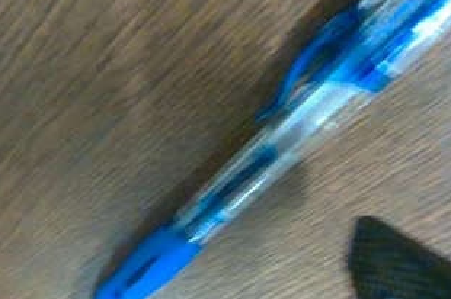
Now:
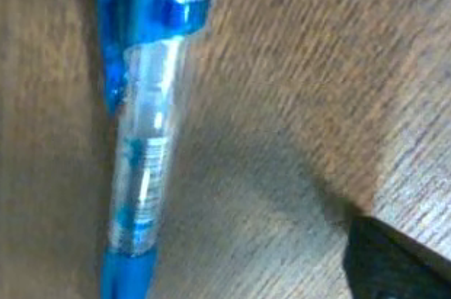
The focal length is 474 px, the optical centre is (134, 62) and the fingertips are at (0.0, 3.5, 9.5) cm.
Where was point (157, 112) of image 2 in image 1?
[302, 135]
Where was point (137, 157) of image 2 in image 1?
[263, 161]
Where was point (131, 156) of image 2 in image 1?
[259, 157]
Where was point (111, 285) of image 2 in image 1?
[147, 260]
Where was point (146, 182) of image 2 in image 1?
[253, 183]
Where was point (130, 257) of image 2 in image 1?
[186, 241]
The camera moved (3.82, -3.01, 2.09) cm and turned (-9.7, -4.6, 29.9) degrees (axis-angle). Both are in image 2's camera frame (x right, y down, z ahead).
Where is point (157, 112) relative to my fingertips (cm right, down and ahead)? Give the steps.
Match in image 1: (302, 135)
Lens distortion: small
Without the rotation = (302, 135) rotated by (9.7, 4.6, -29.9) degrees = (339, -48)
Shift in x = 339 - 157 = 182 px
Pixels from centre = 339 - 134 = 205 px
Depth = (focal length * move right - pixels from centre * move ahead) / shift = (474 * 3.82 - 205 * 2.09) / 182 = (1810.68 - 428.45) / 182 = 1382.23 / 182 = 7.6 cm
Right of the camera = (x - centre x) * depth / focal length = (157 - 134) * 7.6 / 474 = 0.4 cm
Down from the camera = (y - centre y) * depth / focal length = (112 - 62) * 7.6 / 474 = 0.8 cm
From the fingertips = (right, down, depth) - fingertips = (0.4, 0.8, 7.6) - (0.0, 3.5, 9.5) = (0.4, -2.7, -1.9) cm
Between the fingers? no
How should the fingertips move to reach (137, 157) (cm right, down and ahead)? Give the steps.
Match in image 1: (263, 161)
Lens distortion: small
Without the rotation = (263, 161) rotated by (9.7, 4.6, -29.9) degrees = (315, -4)
Shift in x = 315 - 137 = 178 px
Pixels from centre = 315 - 134 = 181 px
Depth = (focal length * move right - pixels from centre * move ahead) / shift = (474 * 3.82 - 181 * 2.09) / 178 = (1810.68 - 378.29) / 178 = 1432.39 / 178 = 8.0 cm
Right of the camera = (x - centre x) * depth / focal length = (137 - 134) * 8.0 / 474 = 0.1 cm
Down from the camera = (y - centre y) * depth / focal length = (157 - 62) * 8.0 / 474 = 1.6 cm
From the fingertips = (right, down, depth) - fingertips = (0.1, 1.6, 8.0) - (0.0, 3.5, 9.5) = (0.1, -1.9, -1.5) cm
Between the fingers? no
